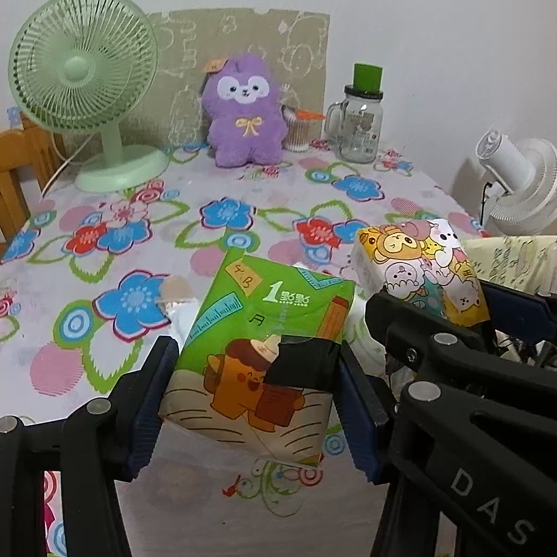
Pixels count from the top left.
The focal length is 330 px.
Of the pair the green pack located at (247, 383) and the green fan located at (84, 55), the one farther out is the green fan.
The green pack located at (247, 383) measures 4.7 centimeters across.
The purple plush toy located at (241, 95) appears at a camera distance of 51.1 centimeters.
